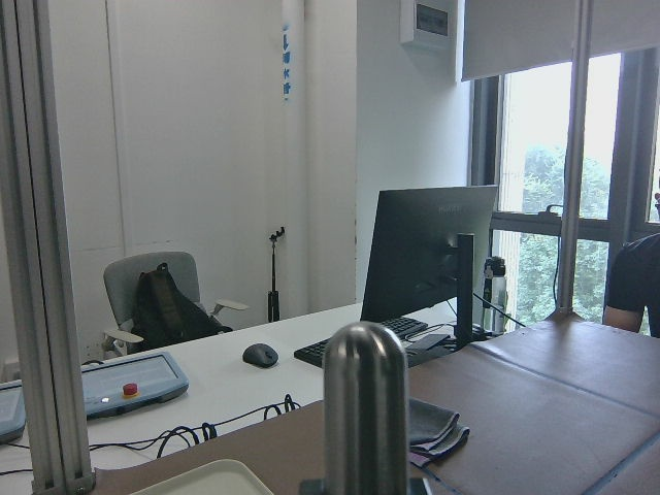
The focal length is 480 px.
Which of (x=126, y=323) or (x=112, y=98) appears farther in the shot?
(x=112, y=98)

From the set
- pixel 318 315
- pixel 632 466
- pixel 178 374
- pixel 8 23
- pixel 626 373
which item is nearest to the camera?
pixel 8 23

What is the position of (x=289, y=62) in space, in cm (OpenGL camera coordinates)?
(-23.3, 106.1, -270.7)

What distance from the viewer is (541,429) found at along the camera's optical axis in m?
0.734

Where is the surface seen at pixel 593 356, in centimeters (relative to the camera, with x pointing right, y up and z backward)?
(55.7, -22.5, -101.5)

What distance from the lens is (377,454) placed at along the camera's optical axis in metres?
0.114

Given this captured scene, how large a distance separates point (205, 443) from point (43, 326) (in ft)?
0.950

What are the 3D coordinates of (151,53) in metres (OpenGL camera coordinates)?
(-0.964, 1.060, -2.574)

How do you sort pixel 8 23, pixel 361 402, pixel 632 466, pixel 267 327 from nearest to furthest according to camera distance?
1. pixel 361 402
2. pixel 8 23
3. pixel 632 466
4. pixel 267 327

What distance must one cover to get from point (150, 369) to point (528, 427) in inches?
33.56

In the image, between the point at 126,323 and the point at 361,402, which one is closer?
the point at 361,402

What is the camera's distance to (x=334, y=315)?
1.661 m

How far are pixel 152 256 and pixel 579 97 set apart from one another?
1.779 metres

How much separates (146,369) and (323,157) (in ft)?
5.835

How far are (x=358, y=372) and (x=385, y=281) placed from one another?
100.6 centimetres

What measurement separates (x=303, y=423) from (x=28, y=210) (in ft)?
1.604

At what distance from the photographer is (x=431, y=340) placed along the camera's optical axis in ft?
4.280

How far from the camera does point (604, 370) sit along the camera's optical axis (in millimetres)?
938

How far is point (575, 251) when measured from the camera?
1236 millimetres

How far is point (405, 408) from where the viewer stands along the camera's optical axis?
121 millimetres

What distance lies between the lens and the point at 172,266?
2215 mm

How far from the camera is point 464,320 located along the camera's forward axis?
1220mm

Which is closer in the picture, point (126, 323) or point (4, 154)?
point (4, 154)
